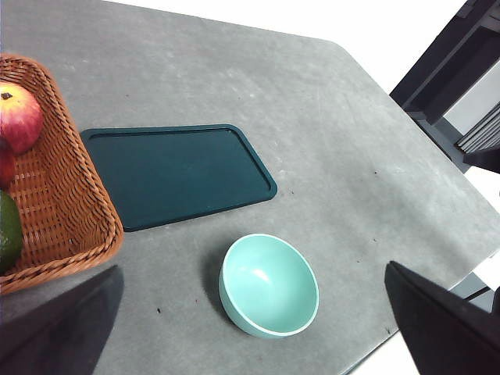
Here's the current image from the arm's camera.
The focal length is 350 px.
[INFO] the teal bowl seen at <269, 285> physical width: 4.7 inches.
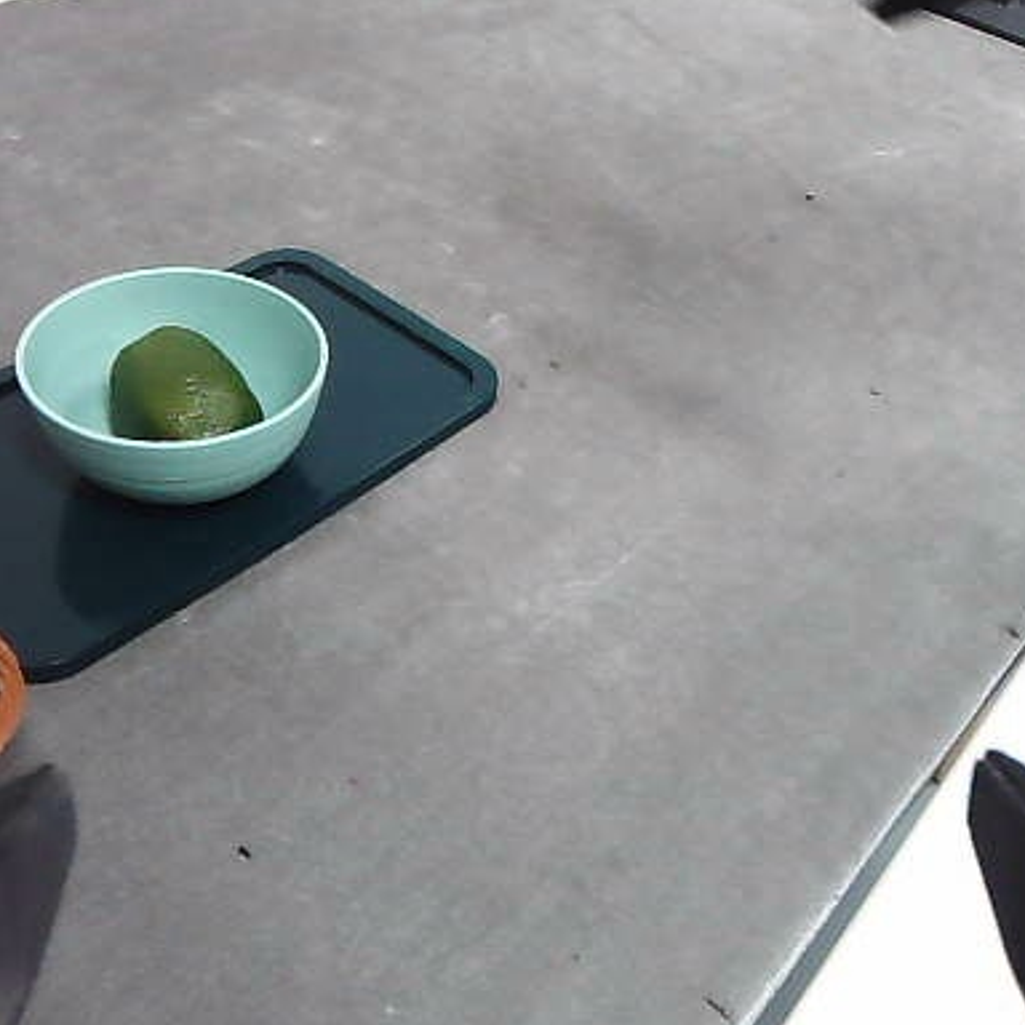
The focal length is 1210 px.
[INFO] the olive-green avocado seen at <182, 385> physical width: 2.1 inches.
